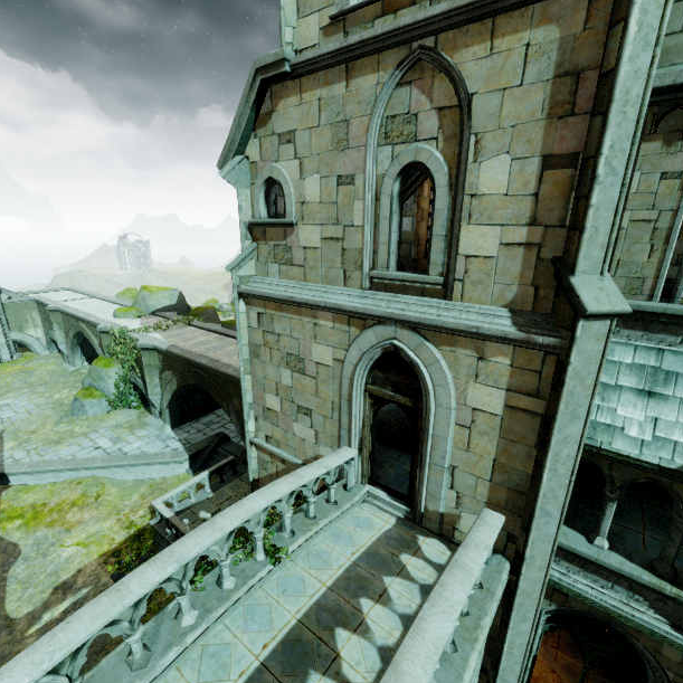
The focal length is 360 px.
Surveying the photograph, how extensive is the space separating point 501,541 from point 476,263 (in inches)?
202

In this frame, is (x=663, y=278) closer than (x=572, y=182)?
No

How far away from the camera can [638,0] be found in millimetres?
4093

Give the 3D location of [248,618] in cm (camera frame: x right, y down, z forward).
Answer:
(-141, 422, 535)

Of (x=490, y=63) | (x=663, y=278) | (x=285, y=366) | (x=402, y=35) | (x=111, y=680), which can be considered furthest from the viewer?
(x=285, y=366)

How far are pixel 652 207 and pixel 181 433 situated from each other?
2082cm

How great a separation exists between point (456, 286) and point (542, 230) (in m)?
1.50

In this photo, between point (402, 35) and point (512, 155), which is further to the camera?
point (402, 35)

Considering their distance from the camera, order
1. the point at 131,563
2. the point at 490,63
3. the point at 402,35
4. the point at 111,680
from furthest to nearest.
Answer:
1. the point at 131,563
2. the point at 402,35
3. the point at 490,63
4. the point at 111,680

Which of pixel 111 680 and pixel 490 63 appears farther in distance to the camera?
pixel 490 63

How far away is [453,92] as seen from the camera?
5.65 metres

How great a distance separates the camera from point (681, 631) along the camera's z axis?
20.9ft

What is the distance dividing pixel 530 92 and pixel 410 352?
4231 millimetres

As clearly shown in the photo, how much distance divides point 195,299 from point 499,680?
8193cm

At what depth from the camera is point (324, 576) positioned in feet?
20.2

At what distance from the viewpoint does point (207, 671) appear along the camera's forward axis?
4677 mm

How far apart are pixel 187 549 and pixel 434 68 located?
800 centimetres

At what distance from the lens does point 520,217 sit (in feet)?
17.8

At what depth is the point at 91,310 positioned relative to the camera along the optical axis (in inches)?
1050

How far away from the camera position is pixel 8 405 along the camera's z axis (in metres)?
22.4

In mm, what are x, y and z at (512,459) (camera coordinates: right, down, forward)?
(2934, 2042, 6143)

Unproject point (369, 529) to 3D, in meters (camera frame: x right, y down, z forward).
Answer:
(0.59, 3.98, 7.51)

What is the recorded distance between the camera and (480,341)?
6.00m
